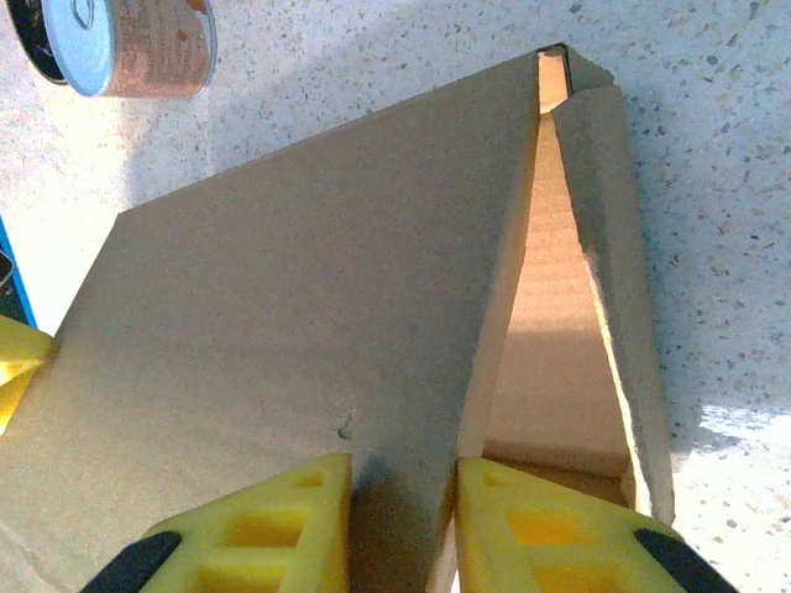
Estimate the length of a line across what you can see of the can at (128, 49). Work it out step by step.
Actual size ≈ 9.6 cm
Edge pixels: (51, 49), (215, 49)
Size in the image = 215 - 51 = 164 px
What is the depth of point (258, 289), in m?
0.148
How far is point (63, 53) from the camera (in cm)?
28.2
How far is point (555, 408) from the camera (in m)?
0.213
